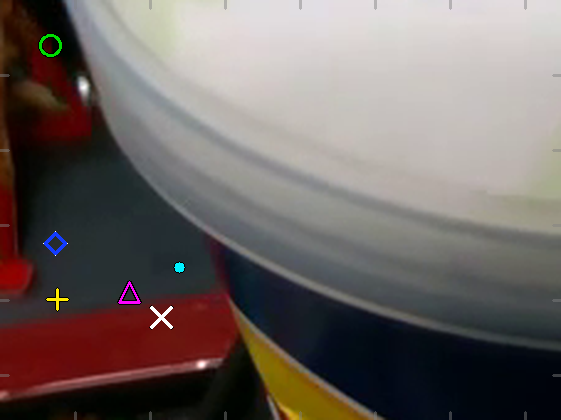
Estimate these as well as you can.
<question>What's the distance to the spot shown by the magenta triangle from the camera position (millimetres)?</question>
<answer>439 millimeters</answer>
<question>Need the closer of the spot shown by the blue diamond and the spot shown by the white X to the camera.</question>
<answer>the spot shown by the white X</answer>
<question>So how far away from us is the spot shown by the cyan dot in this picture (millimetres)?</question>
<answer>442 millimeters</answer>
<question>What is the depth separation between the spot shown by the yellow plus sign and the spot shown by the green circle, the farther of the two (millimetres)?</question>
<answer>154 millimeters</answer>
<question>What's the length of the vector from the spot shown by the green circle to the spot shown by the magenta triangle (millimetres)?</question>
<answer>241 millimeters</answer>
